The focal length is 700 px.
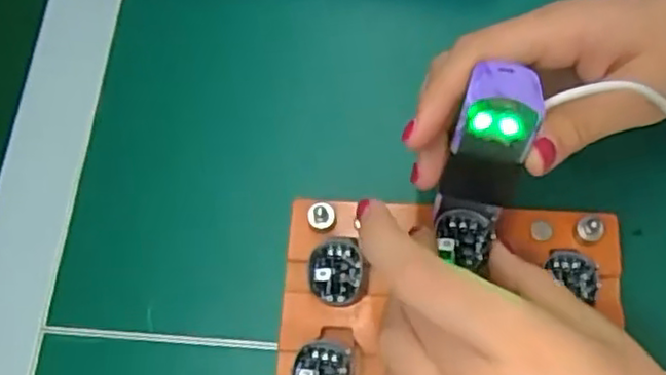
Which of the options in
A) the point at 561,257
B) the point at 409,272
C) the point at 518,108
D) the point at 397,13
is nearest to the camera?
the point at 409,272

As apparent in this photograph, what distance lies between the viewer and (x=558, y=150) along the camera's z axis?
0.821 feet

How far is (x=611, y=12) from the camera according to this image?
0.257 m

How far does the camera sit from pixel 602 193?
33.0cm

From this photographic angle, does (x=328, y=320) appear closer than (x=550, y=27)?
No

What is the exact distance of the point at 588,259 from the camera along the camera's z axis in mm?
302

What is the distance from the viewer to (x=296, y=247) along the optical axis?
0.318 m

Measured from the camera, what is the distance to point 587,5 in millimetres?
258

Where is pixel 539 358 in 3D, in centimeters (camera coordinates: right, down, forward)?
(6.0, 5.0, 19.9)

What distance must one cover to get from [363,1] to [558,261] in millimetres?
175

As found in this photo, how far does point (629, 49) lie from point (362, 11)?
165mm

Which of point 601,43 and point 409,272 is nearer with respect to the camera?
point 409,272

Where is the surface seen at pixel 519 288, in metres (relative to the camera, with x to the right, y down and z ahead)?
(0.068, 0.037, 0.248)

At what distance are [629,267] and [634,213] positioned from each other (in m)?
0.026

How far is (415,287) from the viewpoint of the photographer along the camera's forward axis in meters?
0.206

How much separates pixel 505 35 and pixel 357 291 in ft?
0.409

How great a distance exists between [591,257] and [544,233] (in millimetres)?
23

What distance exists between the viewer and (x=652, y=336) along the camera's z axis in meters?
0.312

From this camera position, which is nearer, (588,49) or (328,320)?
(588,49)

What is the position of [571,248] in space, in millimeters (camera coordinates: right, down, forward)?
(109, 28, 310)

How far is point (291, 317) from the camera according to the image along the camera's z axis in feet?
1.008

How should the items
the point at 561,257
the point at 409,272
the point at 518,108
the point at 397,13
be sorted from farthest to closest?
the point at 397,13 > the point at 561,257 > the point at 518,108 > the point at 409,272
